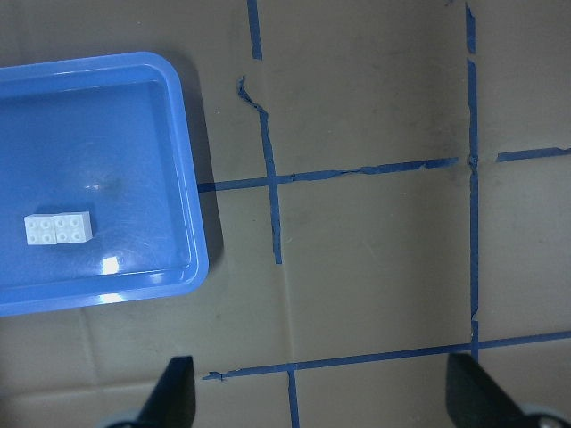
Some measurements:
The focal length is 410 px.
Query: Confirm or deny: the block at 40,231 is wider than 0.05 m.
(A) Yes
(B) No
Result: B
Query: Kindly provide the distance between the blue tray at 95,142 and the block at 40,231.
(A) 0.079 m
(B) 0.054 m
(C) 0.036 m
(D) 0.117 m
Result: D
